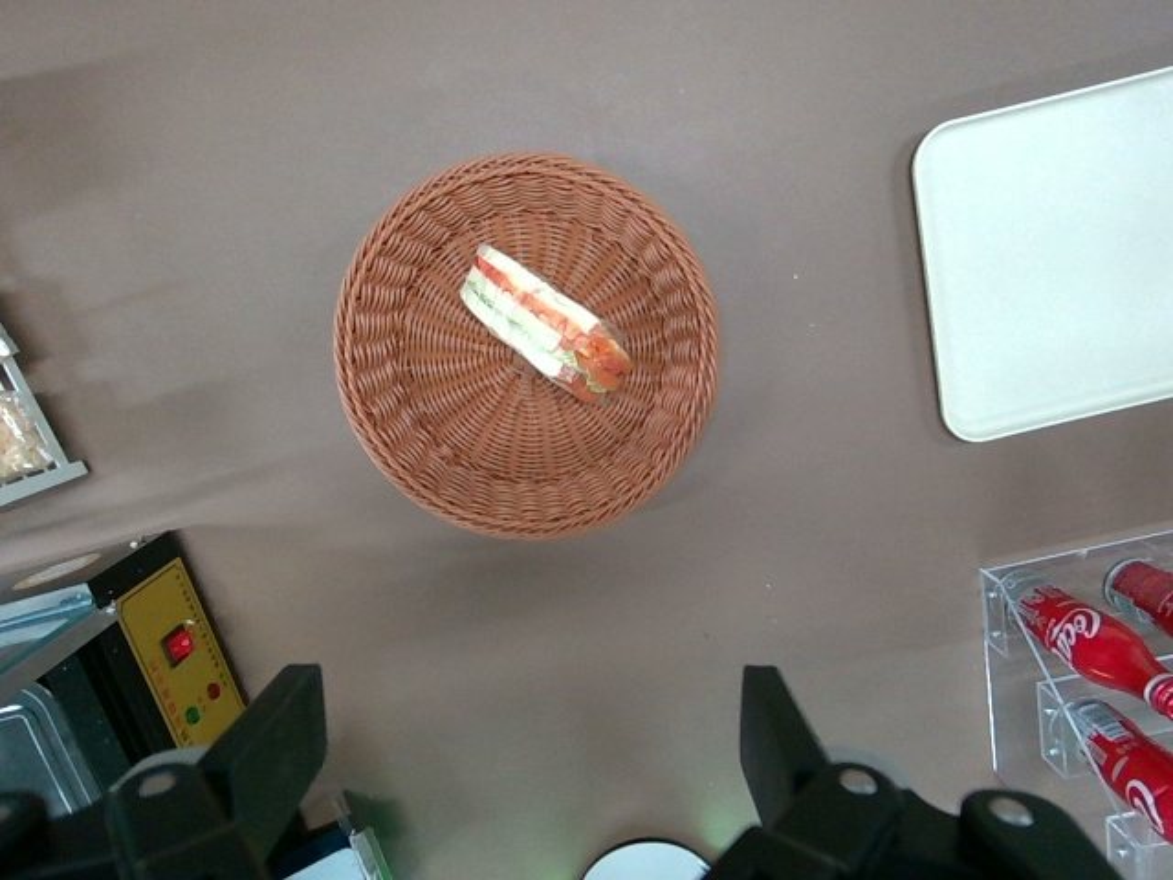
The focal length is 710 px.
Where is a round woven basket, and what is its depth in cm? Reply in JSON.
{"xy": [402, 384], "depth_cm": 58.6}
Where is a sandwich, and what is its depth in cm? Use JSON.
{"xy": [543, 329], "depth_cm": 48.0}
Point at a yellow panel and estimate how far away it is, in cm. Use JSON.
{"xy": [165, 659], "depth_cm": 55.6}
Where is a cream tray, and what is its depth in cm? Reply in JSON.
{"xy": [1056, 257], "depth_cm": 58.8}
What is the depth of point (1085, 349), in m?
0.606
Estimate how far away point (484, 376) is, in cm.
58.8
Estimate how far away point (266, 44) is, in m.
0.539
